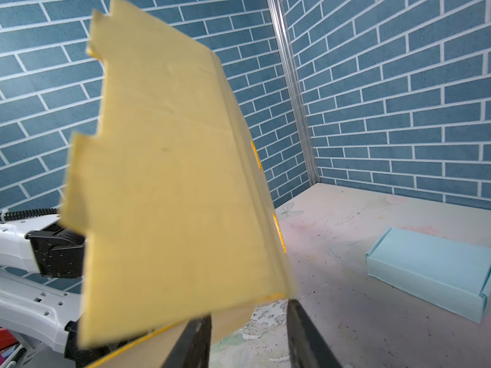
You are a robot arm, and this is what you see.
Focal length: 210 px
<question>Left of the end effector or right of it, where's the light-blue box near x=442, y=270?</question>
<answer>The light-blue box near x=442, y=270? right.</answer>
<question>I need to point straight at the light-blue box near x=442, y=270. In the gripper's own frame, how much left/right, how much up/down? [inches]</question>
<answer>Move 12.2 in right and 6.2 in down.</answer>
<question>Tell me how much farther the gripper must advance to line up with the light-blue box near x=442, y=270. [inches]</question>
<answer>It's 6.8 in.</answer>
